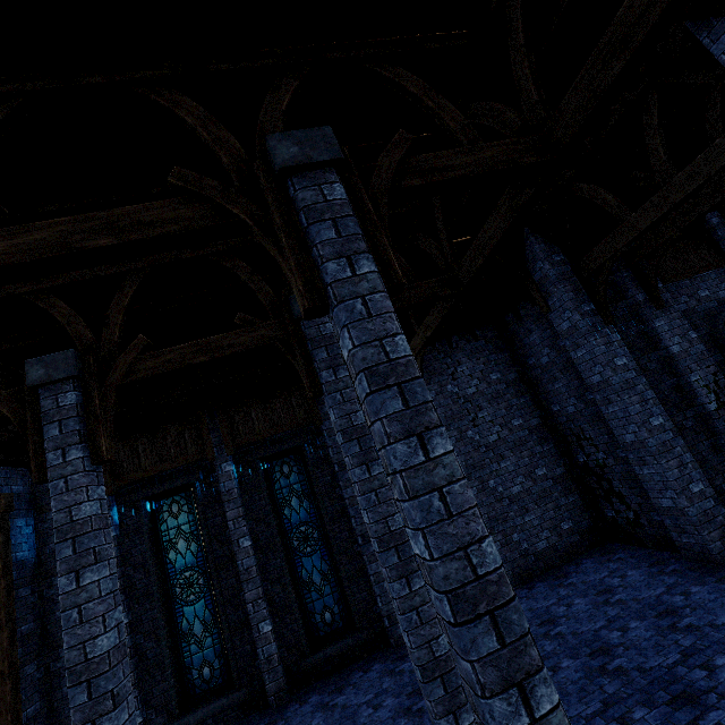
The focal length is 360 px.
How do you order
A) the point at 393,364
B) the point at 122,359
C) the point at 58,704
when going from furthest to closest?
the point at 58,704, the point at 122,359, the point at 393,364

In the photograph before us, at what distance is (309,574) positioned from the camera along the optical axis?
9.54 m

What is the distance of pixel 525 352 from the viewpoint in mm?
11422

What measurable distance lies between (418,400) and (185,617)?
9.80 metres

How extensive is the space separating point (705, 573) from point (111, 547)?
1065 cm

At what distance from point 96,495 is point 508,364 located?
1098 cm

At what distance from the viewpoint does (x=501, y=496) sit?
34.0 ft

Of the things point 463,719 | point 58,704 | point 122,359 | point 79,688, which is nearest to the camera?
point 79,688

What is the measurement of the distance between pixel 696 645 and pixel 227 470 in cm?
975

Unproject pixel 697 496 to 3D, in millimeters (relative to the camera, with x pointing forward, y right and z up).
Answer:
(7605, 7023, -2816)

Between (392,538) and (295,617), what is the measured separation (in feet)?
18.7

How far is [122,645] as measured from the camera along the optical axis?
471cm

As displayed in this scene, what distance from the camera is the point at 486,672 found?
226 centimetres

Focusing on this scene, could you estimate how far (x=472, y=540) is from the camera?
98.7 inches

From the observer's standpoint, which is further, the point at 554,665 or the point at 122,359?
the point at 554,665

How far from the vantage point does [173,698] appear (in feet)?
26.6

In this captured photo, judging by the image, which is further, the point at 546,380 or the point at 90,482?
the point at 546,380

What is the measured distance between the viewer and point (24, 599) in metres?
7.94

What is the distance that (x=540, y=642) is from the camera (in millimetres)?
6965

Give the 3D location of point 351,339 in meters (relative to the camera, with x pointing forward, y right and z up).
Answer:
(2.96, -0.09, 0.19)

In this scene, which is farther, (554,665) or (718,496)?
(718,496)

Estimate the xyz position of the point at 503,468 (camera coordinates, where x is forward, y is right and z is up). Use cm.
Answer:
(1066, 415, -311)

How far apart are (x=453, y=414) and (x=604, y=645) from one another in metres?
5.97
